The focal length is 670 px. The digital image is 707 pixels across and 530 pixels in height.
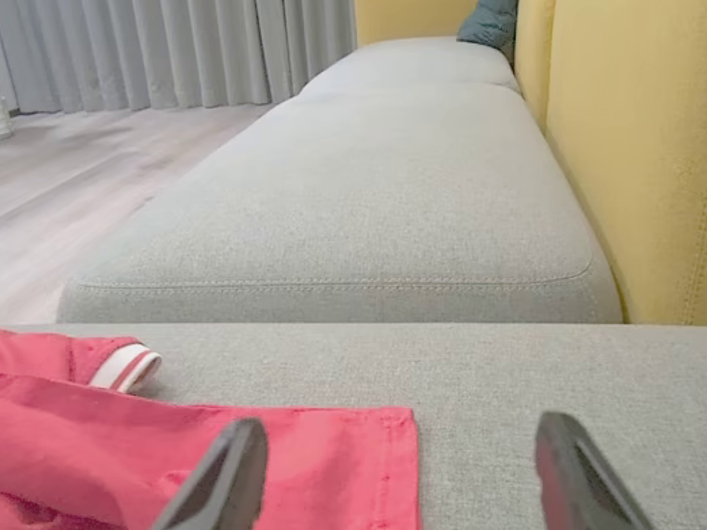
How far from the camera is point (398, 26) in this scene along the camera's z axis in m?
2.766

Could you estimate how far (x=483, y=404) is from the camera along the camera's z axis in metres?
0.325

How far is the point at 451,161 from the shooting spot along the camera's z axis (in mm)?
873

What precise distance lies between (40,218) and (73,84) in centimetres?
217.6

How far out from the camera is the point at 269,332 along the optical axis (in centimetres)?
44.1

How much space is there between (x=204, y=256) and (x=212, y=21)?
340.5cm

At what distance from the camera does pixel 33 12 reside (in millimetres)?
3887

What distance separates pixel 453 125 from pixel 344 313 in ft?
1.861

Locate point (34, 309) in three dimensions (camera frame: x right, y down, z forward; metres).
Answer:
(-0.677, 0.099, 1.459)

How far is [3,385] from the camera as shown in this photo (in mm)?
279

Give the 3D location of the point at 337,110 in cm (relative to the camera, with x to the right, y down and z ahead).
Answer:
(-2.7, -26.7, 125.0)

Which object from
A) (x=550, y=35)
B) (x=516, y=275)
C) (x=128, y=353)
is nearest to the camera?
(x=128, y=353)

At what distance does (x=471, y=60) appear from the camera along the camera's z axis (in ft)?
6.500

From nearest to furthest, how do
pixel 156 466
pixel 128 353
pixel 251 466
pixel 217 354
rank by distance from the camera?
pixel 251 466
pixel 156 466
pixel 128 353
pixel 217 354

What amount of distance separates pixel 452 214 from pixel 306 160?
275mm

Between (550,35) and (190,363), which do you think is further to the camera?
(550,35)

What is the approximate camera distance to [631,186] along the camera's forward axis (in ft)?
2.126

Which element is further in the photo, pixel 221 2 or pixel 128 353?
pixel 221 2

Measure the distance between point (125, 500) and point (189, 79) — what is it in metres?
3.921

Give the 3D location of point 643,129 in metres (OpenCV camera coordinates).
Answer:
(0.264, -0.122, 0.621)

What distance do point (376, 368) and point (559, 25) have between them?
119.4 centimetres

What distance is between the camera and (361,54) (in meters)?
2.291

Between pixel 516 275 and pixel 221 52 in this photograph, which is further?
pixel 221 52
